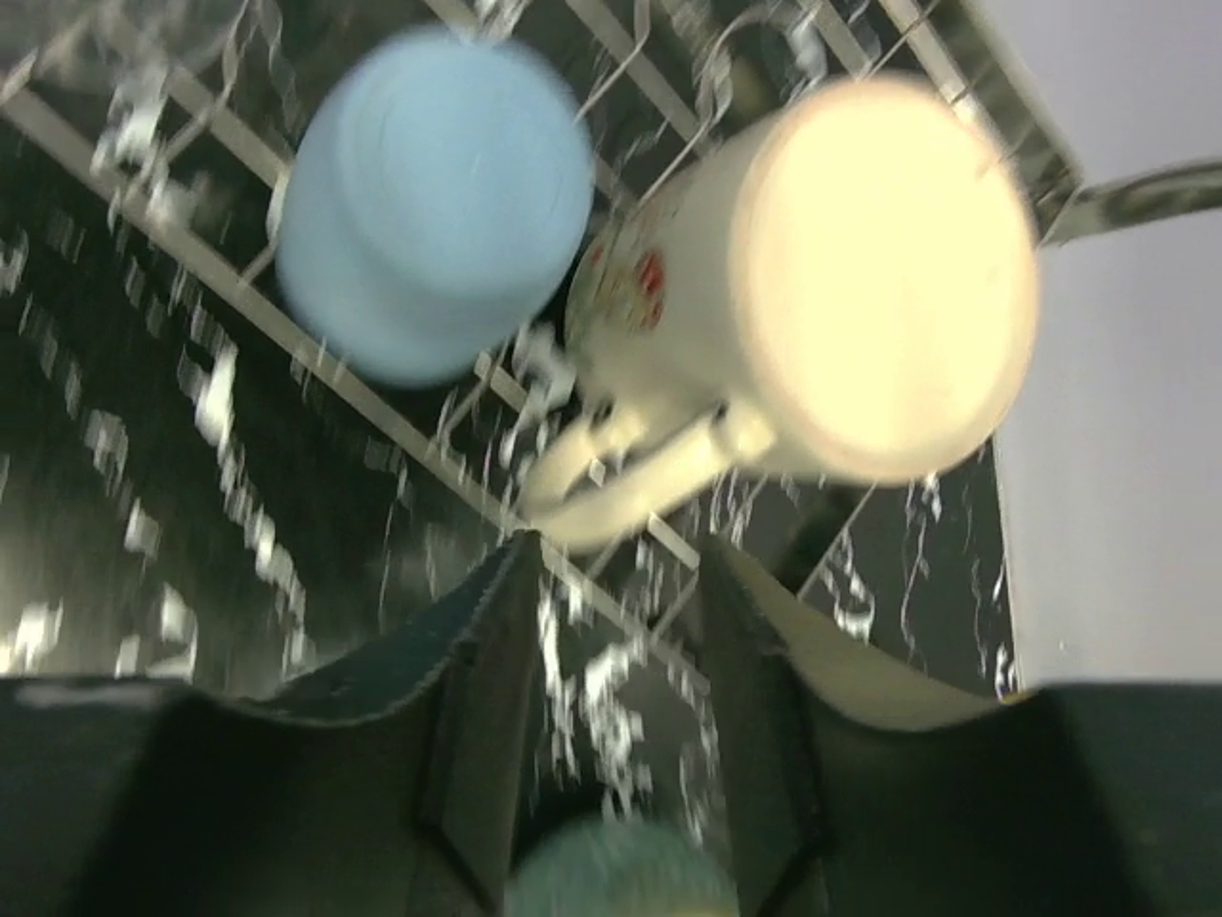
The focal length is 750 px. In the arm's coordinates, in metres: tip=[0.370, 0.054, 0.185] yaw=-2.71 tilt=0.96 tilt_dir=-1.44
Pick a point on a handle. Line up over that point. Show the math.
Handle: pixel (728, 438)
Where the gripper would land: (455, 527)
Error right in the picture ≈ 0.045 m
Error up in the picture ≈ 0.028 m
Picture right, in the arm's axes = (cos(yaw), sin(yaw)) = (cos(-2.71), sin(-2.71)) = (-0.908, -0.418)
Picture up, in the arm's axes = (-sin(yaw), cos(yaw)) = (0.418, -0.908)
Move = error right × picture right + error up × picture up = 0.045 × (-0.908, -0.418) + 0.028 × (0.418, -0.908) = (-0.029, -0.044) m
Goal = tip + move = (0.370, 0.054) + (-0.029, -0.044) = (0.341, 0.010) m
Length of the move = √((-0.029)² + (-0.044)²) = 0.053 m
Lined up to begin with (within 0.02 m)? 0.053 ≥ 0.02, so no
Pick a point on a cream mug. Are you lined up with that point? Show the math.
Cream mug: pixel (816, 304)
Where the gripper would land: (455, 527)
Error right in the picture ≈ 0.057 m
Error up in the picture ≈ 0.059 m
Picture right, in the arm's axes = (cos(yaw), sin(yaw)) = (cos(-2.71), sin(-2.71)) = (-0.908, -0.418)
Picture up, in the arm's axes = (-sin(yaw), cos(yaw)) = (0.418, -0.908)
Move = error right × picture right + error up × picture up = 0.057 × (-0.908, -0.418) + 0.059 × (0.418, -0.908) = (-0.027, -0.077) m
Goal = tip + move = (0.370, 0.054) + (-0.027, -0.077) = (0.343, -0.023) m
Length of the move = √((-0.027)² + (-0.077)²) = 0.082 m
Lined up (within 0.02 m)? 0.082 ≥ 0.02, so no
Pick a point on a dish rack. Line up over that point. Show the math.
Dish rack: pixel (944, 37)
Where the gripper would land: (455, 527)
Error right in the picture ≈ 0.203 m
Error up in the picture ≈ 0.215 m
Picture right, in the arm's axes = (cos(yaw), sin(yaw)) = (cos(-2.71), sin(-2.71)) = (-0.908, -0.418)
Picture up, in the arm's axes = (-sin(yaw), cos(yaw)) = (0.418, -0.908)
Move = error right × picture right + error up × picture up = 0.203 × (-0.908, -0.418) + 0.215 × (0.418, -0.908) = (-0.094, -0.280) m
Goal = tip + move = (0.370, 0.054) + (-0.094, -0.280) = (0.276, -0.226) m
Length of the move = √((-0.094)² + (-0.280)²) = 0.295 m
Lined up to begin with (within 0.02 m)? 0.295 ≥ 0.02, so no
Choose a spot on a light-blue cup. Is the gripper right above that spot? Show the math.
Light-blue cup: pixel (440, 195)
Where the gripper would land: (455, 527)
Error right in the picture ≈ -0.024 m
Error up in the picture ≈ 0.095 m
Picture right, in the arm's axes = (cos(yaw), sin(yaw)) = (cos(-2.71), sin(-2.71)) = (-0.908, -0.418)
Picture up, in the arm's axes = (-sin(yaw), cos(yaw)) = (0.418, -0.908)
Move = error right × picture right + error up × picture up = -0.024 × (-0.908, -0.418) + 0.095 × (0.418, -0.908) = (0.062, -0.076) m
Goal = tip + move = (0.370, 0.054) + (0.062, -0.076) = (0.432, -0.022) m
Length of the move = √(0.062² + (-0.076)²) = 0.098 m
Lined up (within 0.02 m)? 0.098 ≥ 0.02, so no
